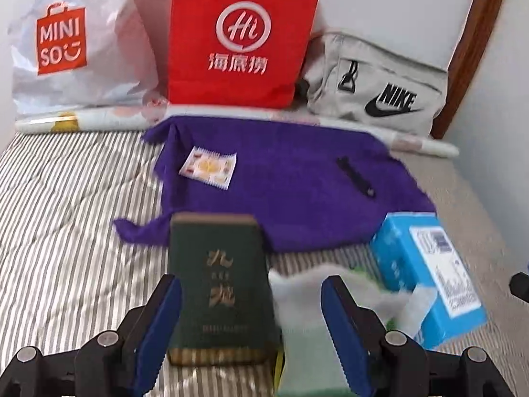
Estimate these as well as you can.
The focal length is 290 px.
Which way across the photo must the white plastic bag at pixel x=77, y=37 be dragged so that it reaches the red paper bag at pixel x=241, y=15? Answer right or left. right
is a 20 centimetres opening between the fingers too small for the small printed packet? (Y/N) N
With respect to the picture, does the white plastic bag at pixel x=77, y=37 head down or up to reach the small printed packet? down
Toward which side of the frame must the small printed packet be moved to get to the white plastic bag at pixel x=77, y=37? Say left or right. left
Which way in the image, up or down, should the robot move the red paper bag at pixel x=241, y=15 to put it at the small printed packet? down
